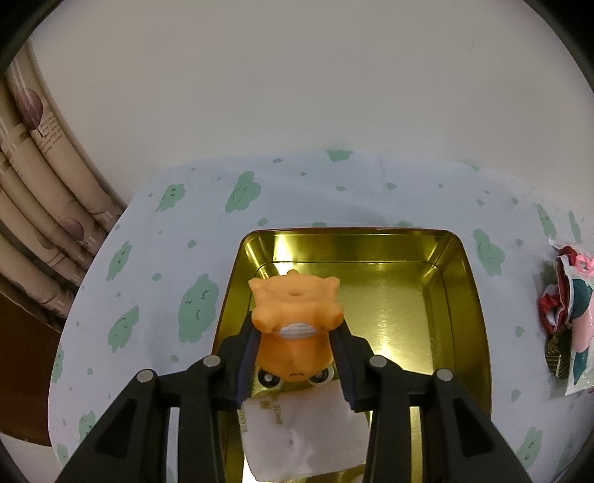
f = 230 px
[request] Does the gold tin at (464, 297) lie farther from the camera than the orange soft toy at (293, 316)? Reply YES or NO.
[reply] YES.
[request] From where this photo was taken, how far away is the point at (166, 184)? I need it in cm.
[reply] Approximately 33.6 cm.
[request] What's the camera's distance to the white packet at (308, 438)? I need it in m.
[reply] Approximately 0.106 m.
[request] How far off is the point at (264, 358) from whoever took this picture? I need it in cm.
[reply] Approximately 10.6 cm.
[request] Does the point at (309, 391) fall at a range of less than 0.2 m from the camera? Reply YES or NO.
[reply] YES.
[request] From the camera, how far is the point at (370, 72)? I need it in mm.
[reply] Approximately 191 mm.
